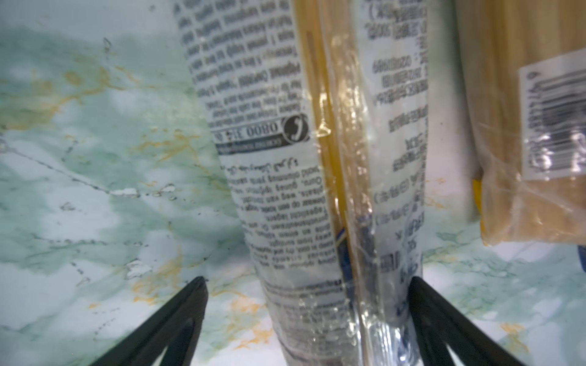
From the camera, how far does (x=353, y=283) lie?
0.070 meters

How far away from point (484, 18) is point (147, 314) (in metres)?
0.183

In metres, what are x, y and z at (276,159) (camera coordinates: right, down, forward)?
(-0.008, -0.003, 0.056)

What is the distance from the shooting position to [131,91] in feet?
0.254

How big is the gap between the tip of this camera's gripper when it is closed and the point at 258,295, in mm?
30

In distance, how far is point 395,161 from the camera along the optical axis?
0.205 ft

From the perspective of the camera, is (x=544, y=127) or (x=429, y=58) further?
(x=429, y=58)

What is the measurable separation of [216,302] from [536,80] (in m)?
0.154

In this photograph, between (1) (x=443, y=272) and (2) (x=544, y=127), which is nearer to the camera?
(2) (x=544, y=127)

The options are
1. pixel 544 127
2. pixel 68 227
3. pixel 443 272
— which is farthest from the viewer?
pixel 443 272

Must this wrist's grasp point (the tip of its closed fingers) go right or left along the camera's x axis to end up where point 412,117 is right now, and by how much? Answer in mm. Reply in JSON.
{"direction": "right", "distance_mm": 33}

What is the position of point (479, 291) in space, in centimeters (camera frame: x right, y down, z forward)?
(10.7, 7.1, 12.7)

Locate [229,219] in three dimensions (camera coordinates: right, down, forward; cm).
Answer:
(-3.6, 2.1, 9.5)

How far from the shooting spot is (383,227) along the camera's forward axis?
0.218ft

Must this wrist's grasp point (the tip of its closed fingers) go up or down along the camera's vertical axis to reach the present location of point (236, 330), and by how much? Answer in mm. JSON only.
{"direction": "down", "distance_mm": 31}

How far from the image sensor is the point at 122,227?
0.090m

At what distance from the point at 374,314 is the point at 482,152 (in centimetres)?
7.7

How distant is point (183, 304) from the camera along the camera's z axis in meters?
0.079

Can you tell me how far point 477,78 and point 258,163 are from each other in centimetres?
8.7

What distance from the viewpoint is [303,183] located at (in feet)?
0.191

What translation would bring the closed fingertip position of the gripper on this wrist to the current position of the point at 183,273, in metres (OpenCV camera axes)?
(-0.059, -0.004, 0.005)

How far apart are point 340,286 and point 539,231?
0.280ft

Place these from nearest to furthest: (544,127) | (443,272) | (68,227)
(544,127), (68,227), (443,272)

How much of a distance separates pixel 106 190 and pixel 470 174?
6.62 inches

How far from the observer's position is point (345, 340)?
7.6 centimetres

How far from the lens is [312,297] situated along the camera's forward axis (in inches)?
2.80
